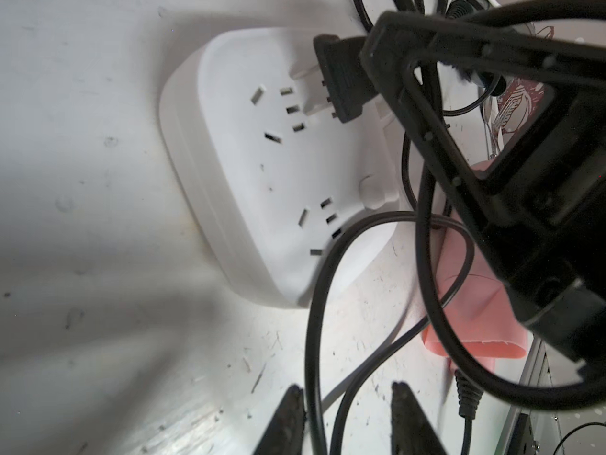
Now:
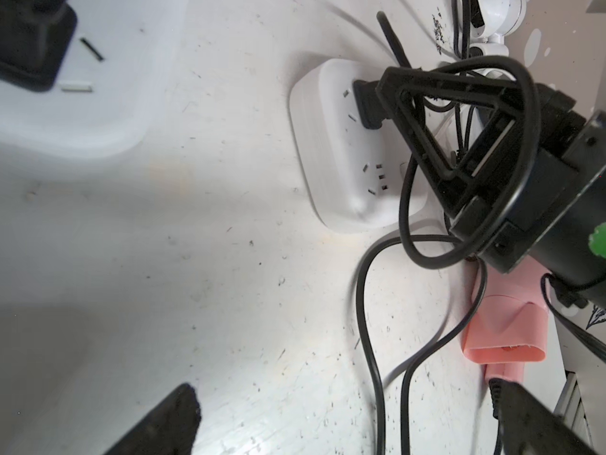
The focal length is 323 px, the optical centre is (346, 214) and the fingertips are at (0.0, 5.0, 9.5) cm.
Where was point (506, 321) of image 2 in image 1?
[478, 305]
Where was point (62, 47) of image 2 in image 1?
out of view
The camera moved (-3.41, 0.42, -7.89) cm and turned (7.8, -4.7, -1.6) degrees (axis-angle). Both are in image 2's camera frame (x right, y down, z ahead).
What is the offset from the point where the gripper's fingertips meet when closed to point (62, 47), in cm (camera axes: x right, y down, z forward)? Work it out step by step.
In image 1: out of view, so can't triangulate
Estimated depth ≈ 9.0 cm
Right of the camera ≈ -8.0 cm
Down from the camera ≈ -4.4 cm
Offset = (right, down, depth) − fingertips = (-8.0, -4.4, 9.0) − (0.0, 5.0, 9.5) = (-8.0, -9.4, -0.5) cm
Would the fingertips close on that exact spot? no
